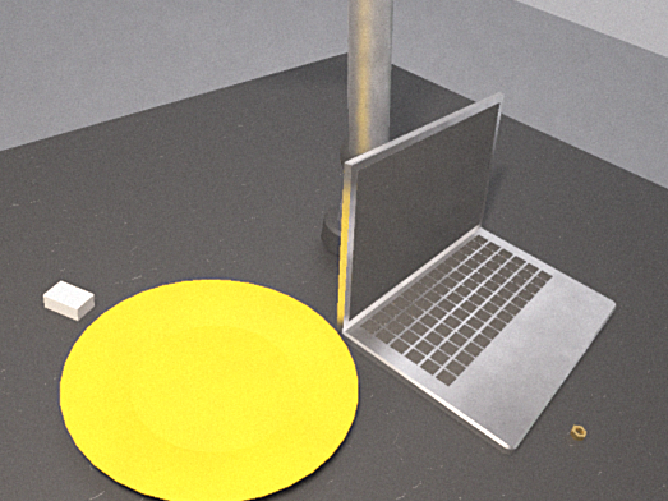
How far is the plate seen at (x=208, y=391) from me, looking through this camera?
581 mm
Report the point-to-point distance between the plate seen at (x=208, y=391) and the block seen at (x=69, y=300).
166 mm
Estimate, in the real 3D scene, the distance from the point at (x=323, y=369) to the laptop seen at (x=455, y=283).
221 mm
Which one is more in the foreground, the block seen at (x=69, y=300) or the laptop seen at (x=455, y=283)?
the block
Between the point at (x=528, y=283) and the point at (x=323, y=369), what's closest to the camera?
the point at (x=323, y=369)
Estimate depth: the point at (x=537, y=389).
638 mm
How far back from the lens is the point at (x=498, y=335)?
693 mm
